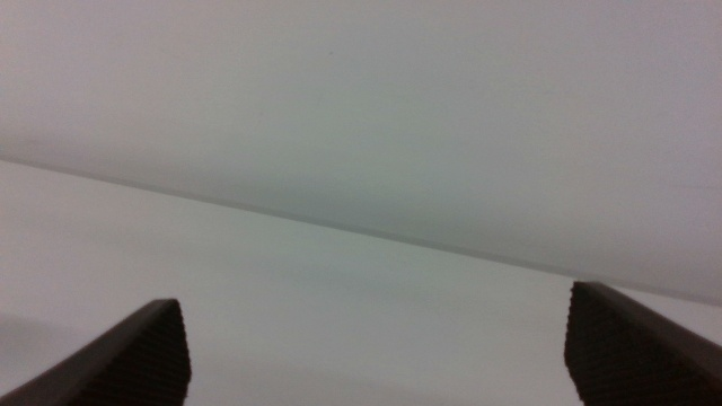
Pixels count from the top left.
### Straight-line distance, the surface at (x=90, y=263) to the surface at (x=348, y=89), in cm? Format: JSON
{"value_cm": 33.5}

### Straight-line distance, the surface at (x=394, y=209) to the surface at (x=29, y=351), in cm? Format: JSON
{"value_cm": 42.8}

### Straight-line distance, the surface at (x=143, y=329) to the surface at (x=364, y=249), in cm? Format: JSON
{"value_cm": 48.5}

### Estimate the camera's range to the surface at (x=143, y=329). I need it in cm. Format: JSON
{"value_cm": 10.0}

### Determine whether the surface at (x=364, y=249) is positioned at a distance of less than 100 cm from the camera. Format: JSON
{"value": true}

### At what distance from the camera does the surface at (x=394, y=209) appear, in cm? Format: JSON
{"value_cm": 67.0}

